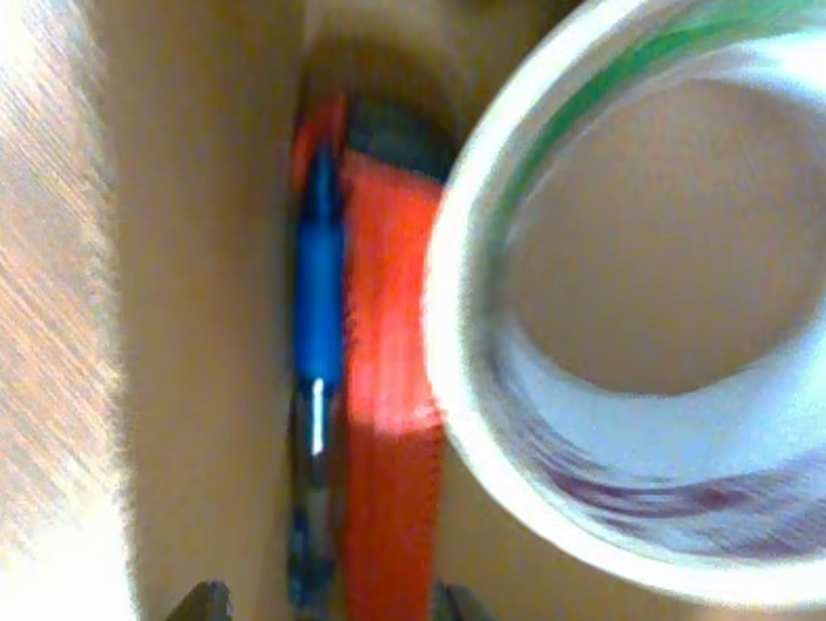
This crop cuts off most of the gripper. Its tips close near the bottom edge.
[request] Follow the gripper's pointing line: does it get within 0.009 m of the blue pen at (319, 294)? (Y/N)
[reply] N
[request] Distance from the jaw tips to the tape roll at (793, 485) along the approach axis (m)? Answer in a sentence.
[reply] Projected onto the approach axis, the distance from the fingertips to the tape roll at (793, 485) comes to 0.030 m.
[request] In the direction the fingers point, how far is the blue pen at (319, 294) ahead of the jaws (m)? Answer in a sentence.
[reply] Moving straight along its axis, the tool tip reaches the level of the blue pen at (319, 294) after 0.080 m.
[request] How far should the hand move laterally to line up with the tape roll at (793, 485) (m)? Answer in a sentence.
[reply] The side-to-side move that centers the gripper on the tape roll at (793, 485) is 0.082 m to the right.
